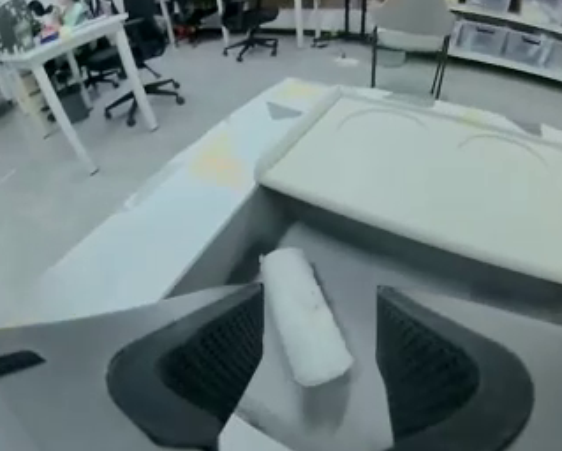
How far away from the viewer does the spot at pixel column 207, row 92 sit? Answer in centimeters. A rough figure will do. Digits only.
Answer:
201
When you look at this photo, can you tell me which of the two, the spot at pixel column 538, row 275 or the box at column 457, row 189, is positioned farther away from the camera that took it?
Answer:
box at column 457, row 189
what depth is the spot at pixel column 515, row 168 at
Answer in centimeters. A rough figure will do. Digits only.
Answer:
16
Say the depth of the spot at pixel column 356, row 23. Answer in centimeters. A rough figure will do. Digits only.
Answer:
244
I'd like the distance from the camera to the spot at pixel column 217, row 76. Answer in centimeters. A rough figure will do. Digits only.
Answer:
221
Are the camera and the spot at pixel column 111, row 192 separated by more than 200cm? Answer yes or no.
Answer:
no
